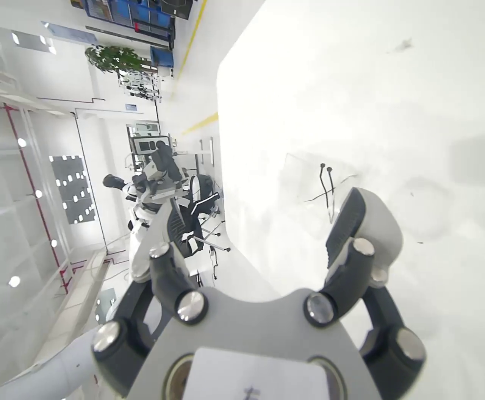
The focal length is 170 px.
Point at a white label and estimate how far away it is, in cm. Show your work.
Location: (219, 374)
Edge pixels: (190, 373), (324, 373)
Apparent size = 324 − 190 = 134 px
Physical size ≈ 3.5 cm
Depth = focal length × physical size / apparent size = 170 × 3.5 / 134 = 4.4 cm
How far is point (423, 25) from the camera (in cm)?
14.1
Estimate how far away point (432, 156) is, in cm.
14.7
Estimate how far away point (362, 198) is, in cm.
8.7
